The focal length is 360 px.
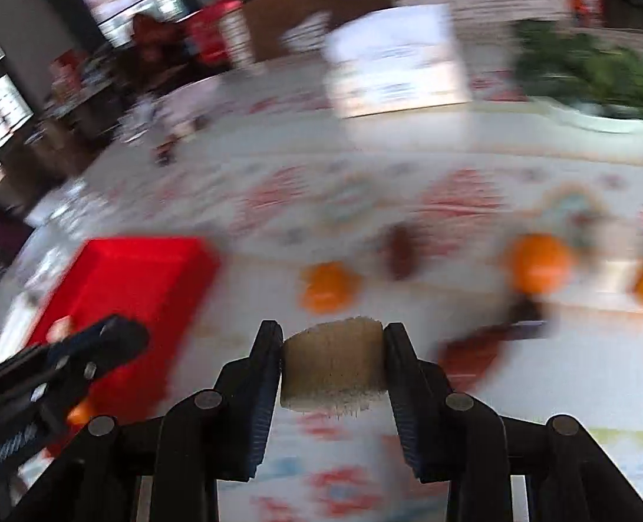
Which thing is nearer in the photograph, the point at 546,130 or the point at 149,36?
the point at 546,130

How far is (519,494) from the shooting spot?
5.23 inches

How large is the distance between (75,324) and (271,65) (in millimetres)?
601

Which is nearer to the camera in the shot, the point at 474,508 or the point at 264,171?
the point at 474,508

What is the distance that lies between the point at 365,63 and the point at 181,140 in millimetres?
365

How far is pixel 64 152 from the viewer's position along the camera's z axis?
3.261 metres

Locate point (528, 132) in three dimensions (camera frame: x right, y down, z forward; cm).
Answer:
(18.7, -11.4, 27.3)

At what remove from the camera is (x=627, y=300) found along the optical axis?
0.515 ft

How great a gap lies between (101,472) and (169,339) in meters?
0.215

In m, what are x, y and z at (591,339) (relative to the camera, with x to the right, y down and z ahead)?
(0.149, 0.046, 0.157)

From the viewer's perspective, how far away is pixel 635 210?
0.185 metres

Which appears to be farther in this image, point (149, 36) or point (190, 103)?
point (149, 36)

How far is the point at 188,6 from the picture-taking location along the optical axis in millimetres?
5049

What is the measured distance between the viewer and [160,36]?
8.870 ft

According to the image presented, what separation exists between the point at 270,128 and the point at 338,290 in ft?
1.020

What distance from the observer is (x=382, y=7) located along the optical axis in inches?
27.15

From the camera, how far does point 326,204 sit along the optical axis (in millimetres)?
309

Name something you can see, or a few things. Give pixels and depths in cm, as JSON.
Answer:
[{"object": "pale tan fruit", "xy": [332, 362], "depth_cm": 10.8}, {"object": "patterned tablecloth-covered table", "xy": [629, 362], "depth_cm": 13.8}]
